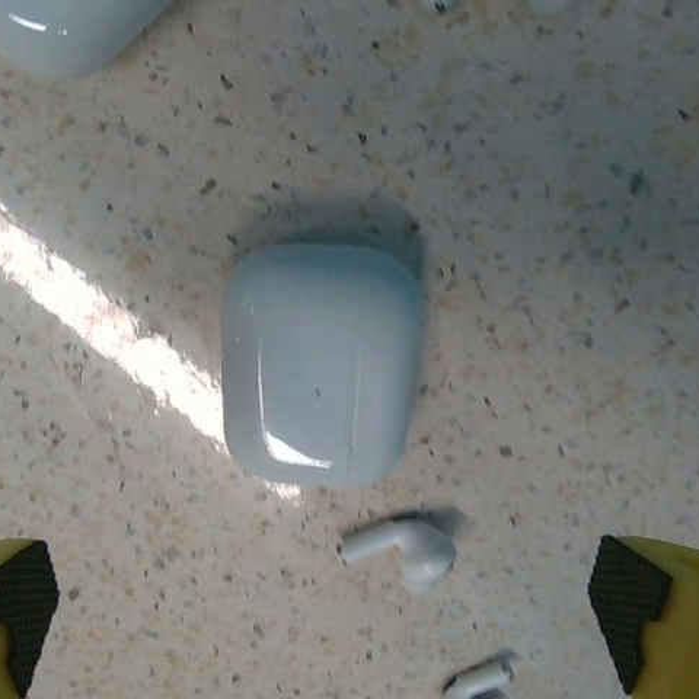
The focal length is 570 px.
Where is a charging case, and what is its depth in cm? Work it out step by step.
Position in the image: (319, 366)
Edge pixels: (317, 483), (324, 242)
Span in pixels = √((324 − 317)² + (483 − 242)²) = 241 px
Physical span ≈ 5.6 cm
Distance = focal length × physical span / span in pixels = 570 × 5.6 / 241 = 13.2 cm
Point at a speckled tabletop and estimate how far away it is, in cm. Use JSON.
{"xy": [603, 335], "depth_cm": 14.3}
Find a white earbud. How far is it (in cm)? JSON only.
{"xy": [407, 546], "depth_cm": 15.9}
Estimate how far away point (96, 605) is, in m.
0.177
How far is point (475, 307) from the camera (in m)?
0.140
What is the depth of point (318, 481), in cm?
13.6
